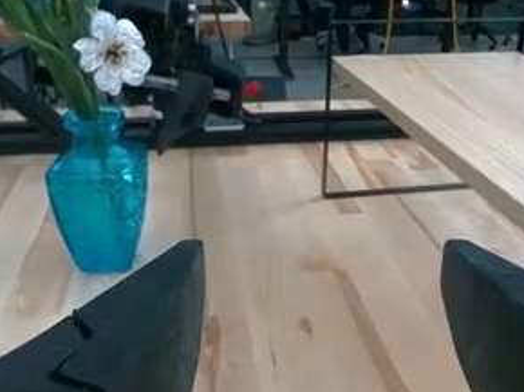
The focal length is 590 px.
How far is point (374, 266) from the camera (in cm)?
49.0
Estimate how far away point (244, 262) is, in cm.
49.2
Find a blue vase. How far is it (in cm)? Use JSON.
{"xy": [100, 205], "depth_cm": 43.8}
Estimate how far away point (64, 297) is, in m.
0.44
